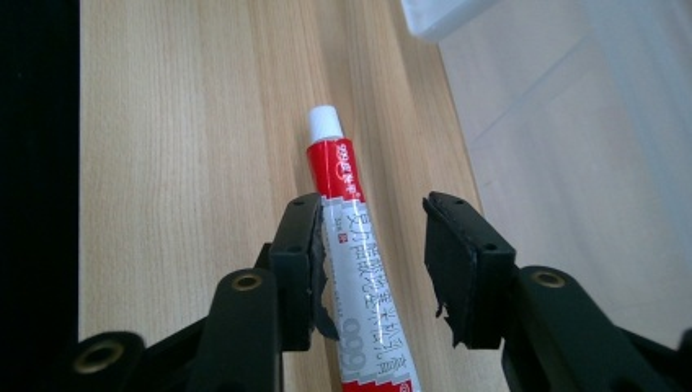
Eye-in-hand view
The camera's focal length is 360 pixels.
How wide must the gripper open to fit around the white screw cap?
About 1.2 centimeters.

